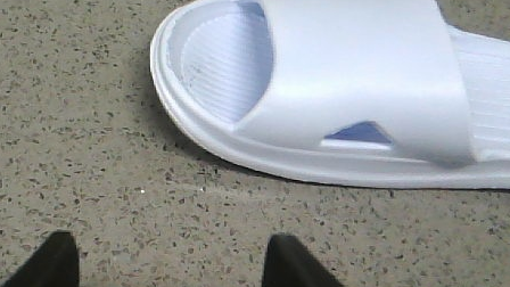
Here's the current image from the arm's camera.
Question: For alignment with the slipper located at (340,87), would you move the gripper left or right?
Answer: right

Question: Given the gripper's current pointing direction, how far ahead of the fingertips is the slipper located at (340,87)? In inches, please. Number only.
Answer: 4.6

